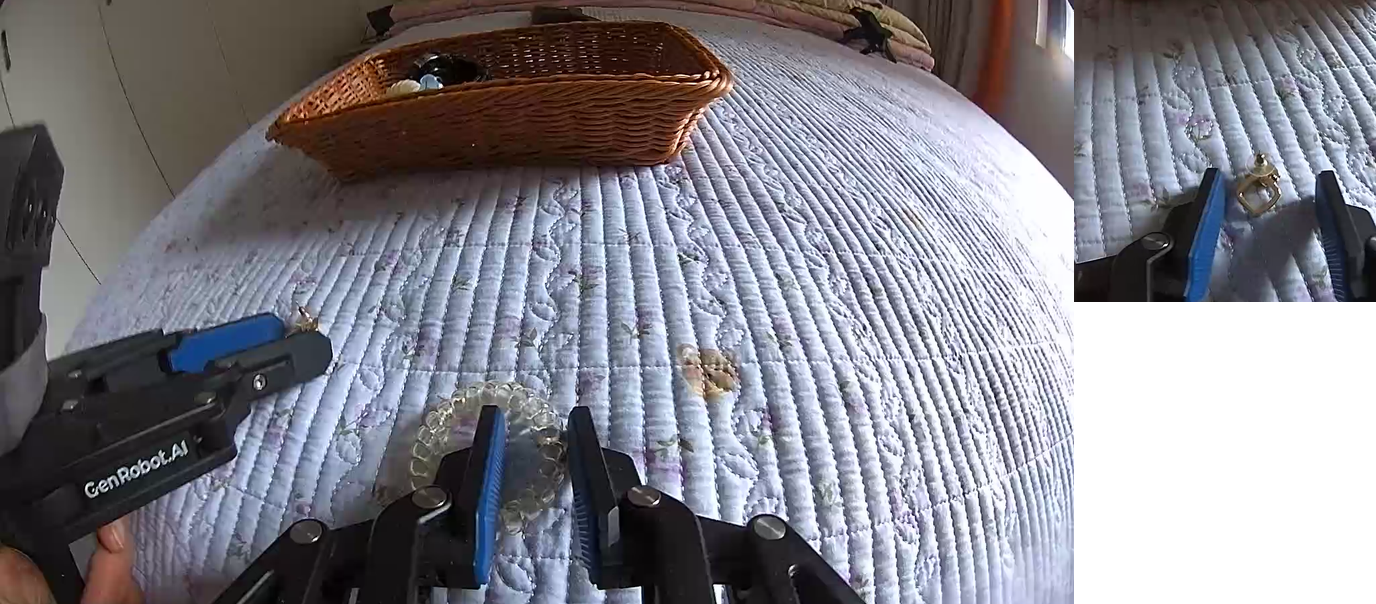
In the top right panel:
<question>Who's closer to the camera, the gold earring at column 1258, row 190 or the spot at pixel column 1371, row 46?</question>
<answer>Looks like the gold earring at column 1258, row 190.</answer>
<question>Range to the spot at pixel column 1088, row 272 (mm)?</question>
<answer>The spot at pixel column 1088, row 272 sits about 78 millimeters away.</answer>
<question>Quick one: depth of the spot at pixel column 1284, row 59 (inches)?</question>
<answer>Roughly 6.6 inches.</answer>
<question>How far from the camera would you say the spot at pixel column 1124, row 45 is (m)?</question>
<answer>I'd say 0.167 meters.</answer>
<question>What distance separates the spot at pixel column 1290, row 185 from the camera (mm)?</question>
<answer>Its depth is about 131 millimeters.</answer>
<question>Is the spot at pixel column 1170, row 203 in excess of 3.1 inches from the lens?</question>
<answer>Yes.</answer>
